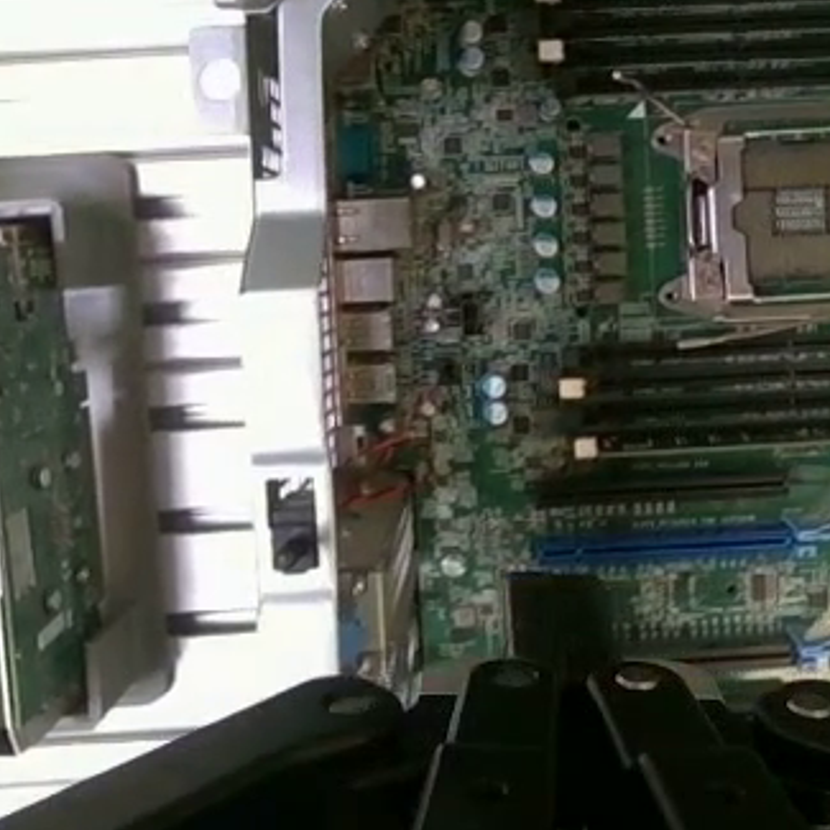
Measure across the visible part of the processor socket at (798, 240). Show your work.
Actual span ≈ 7.7 cm
Endpoints: (794, 106), (801, 323)
Apparent span = √((801 - 794)² + (323 - 106)²) = 217 px
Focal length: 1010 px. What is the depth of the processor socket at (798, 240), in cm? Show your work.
Distance = focal length × actual span / apparent span = 1010 × 7.7 / 217 = 35.8 cm
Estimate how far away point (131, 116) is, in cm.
37.7
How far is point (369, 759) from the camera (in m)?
0.102
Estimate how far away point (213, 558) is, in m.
0.380
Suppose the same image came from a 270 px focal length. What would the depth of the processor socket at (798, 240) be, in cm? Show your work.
Distance = focal length × actual span / apparent span = 270 × 7.7 / 217 = 9.6 cm
